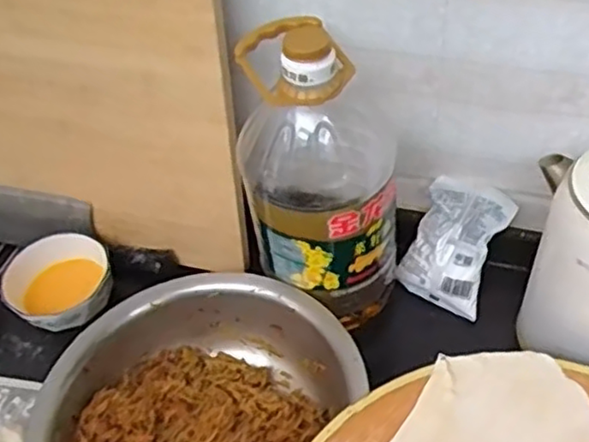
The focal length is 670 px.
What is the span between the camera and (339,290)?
71.3 cm

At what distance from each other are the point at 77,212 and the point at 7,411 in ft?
0.822

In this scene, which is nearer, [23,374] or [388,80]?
[388,80]

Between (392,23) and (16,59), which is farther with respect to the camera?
(16,59)

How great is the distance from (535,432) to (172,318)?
1.306 ft

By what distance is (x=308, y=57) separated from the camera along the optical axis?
574 millimetres

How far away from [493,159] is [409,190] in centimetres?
10.7

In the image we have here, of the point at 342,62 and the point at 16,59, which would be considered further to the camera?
the point at 16,59

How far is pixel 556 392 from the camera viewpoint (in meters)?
0.593

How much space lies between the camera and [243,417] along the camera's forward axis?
70.2cm

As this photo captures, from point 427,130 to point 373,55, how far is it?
11.7 cm

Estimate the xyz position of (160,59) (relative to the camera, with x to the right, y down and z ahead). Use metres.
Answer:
(-0.138, -0.168, 0.715)

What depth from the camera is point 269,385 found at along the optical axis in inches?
29.38

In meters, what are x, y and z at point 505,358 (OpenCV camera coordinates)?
(0.203, 0.132, 0.628)

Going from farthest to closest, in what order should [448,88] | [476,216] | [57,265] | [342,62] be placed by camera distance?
[57,265] → [476,216] → [448,88] → [342,62]

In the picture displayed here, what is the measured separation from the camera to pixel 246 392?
72.4 centimetres

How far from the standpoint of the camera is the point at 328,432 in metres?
0.601

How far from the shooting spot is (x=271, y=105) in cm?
60.9

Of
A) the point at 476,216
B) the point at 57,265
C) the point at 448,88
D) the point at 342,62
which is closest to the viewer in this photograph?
the point at 342,62

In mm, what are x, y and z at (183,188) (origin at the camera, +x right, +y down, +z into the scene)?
(-131, -38, 812)

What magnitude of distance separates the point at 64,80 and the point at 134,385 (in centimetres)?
35.5

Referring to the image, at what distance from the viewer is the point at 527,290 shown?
2.336 ft

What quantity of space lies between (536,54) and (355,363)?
1.140ft
